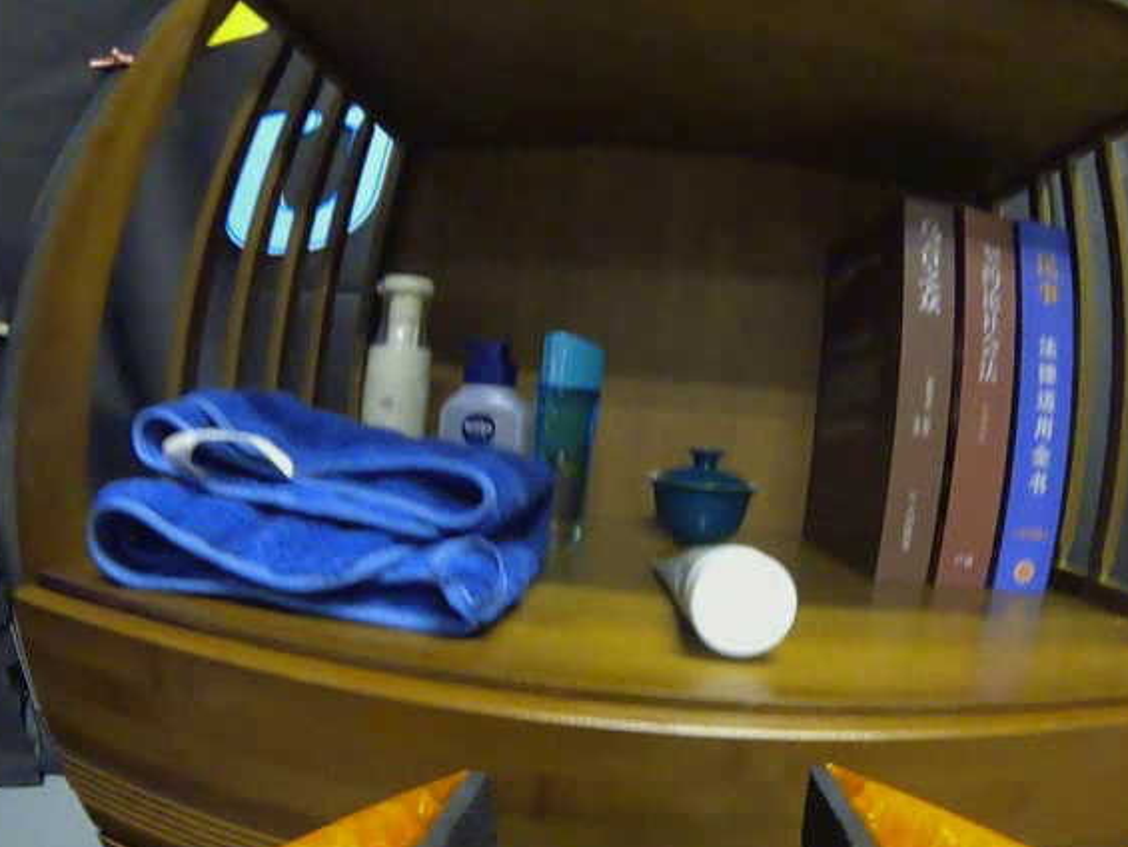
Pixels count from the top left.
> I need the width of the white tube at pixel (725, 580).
1.5 inches.
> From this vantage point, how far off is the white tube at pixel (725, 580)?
8.6 inches.
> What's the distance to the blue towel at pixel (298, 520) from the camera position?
8.1 inches.
